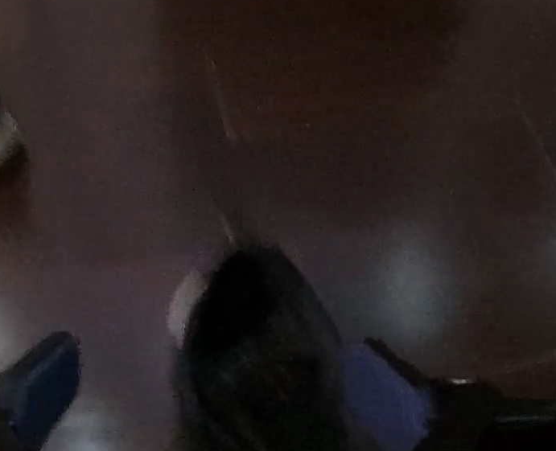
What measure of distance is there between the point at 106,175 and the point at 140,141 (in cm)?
4.4

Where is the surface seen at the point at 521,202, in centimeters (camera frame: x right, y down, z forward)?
(21.0, -1.9, 48.8)

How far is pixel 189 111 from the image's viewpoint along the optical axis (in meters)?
0.513

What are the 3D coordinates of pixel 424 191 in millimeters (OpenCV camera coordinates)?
(120, -27, 484)

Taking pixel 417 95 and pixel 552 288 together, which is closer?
pixel 552 288

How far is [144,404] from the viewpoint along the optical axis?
364 mm

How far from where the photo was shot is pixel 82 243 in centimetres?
42.7

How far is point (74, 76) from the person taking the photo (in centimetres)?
53.0

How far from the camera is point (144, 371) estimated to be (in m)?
0.377

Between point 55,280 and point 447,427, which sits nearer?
point 447,427

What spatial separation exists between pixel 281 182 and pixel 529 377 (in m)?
0.242

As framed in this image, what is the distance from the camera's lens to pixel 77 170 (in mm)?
466

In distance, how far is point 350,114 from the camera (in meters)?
0.529

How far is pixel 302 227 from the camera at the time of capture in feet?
1.484

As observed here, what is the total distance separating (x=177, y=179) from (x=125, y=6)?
0.254m

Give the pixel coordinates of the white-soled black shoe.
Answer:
(258, 382)

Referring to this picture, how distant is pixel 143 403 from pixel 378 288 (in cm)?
18.2

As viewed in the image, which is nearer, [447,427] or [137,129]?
[447,427]
